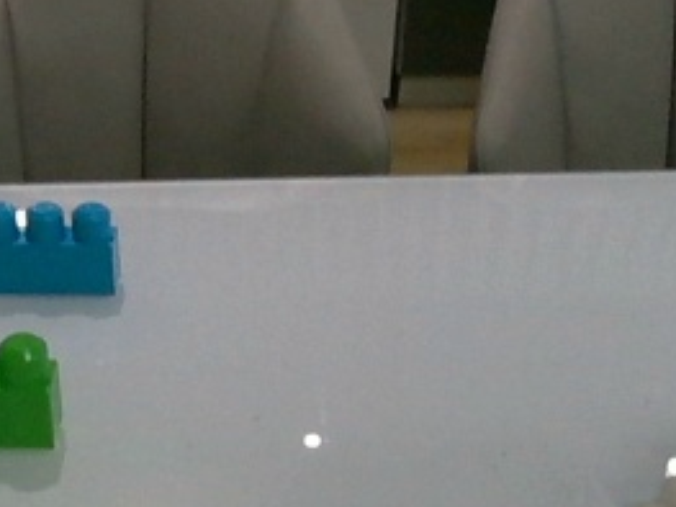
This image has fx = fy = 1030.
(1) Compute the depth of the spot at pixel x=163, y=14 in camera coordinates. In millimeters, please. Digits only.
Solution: 1030
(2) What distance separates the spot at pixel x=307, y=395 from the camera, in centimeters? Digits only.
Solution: 60.1
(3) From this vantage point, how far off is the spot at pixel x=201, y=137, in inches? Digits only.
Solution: 41.4
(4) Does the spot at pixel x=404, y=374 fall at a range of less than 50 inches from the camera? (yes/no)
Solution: yes
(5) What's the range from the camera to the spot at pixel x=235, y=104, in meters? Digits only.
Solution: 1.045
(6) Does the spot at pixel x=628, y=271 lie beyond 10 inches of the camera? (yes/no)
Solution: yes
